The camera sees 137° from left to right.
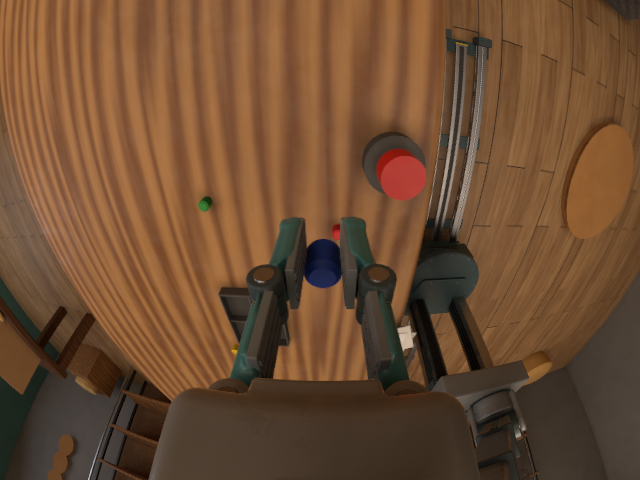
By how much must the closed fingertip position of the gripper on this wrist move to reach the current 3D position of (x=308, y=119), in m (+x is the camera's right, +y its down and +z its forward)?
(-0.018, -0.175, 0.212)

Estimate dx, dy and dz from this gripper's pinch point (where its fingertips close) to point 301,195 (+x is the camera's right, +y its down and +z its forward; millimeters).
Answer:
(-31, -76, 280)

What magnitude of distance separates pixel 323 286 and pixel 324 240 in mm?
26

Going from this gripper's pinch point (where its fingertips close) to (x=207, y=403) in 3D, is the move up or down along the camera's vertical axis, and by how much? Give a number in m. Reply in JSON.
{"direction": "down", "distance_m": 0.030}

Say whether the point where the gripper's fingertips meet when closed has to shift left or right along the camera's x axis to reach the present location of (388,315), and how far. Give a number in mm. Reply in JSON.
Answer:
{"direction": "right", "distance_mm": 22}

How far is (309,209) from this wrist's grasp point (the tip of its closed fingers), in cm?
30.0

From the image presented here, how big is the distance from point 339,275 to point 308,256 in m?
0.019

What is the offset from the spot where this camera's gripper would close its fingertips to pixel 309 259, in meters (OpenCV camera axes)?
(-0.007, 0.004, 0.003)

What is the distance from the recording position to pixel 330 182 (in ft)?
1.321

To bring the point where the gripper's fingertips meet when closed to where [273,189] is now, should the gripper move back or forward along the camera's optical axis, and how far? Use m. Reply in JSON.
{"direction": "forward", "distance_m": 0.275}

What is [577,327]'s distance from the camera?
2030mm

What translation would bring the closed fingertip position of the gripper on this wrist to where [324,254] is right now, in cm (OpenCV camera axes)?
(0.1, 0.1, 0.2)

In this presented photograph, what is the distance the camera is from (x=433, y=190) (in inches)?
48.16

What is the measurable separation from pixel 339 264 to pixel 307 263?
1.7cm

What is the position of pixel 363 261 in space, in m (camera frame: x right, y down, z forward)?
(0.018, 0.009, 0.109)

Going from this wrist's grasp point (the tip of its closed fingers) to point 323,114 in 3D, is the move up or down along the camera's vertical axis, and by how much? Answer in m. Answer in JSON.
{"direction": "up", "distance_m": 0.181}

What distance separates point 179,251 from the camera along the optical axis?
1.600 ft

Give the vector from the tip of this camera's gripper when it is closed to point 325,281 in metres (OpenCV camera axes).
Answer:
(0.001, 0.016, 0.002)

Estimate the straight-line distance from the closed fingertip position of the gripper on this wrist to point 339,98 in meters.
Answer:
0.280

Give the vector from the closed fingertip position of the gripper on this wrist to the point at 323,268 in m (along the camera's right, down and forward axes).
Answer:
(0.000, 0.008, -0.003)
